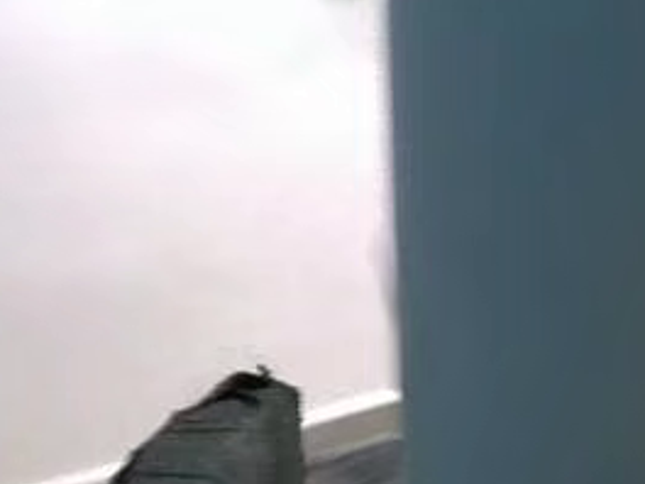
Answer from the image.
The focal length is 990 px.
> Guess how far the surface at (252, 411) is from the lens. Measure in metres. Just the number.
0.088
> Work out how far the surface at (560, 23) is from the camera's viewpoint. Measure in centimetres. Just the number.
4.3
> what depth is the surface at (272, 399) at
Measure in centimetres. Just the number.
9.2
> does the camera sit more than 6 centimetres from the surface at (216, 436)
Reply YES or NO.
YES.
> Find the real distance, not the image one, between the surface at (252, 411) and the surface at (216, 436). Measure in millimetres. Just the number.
5
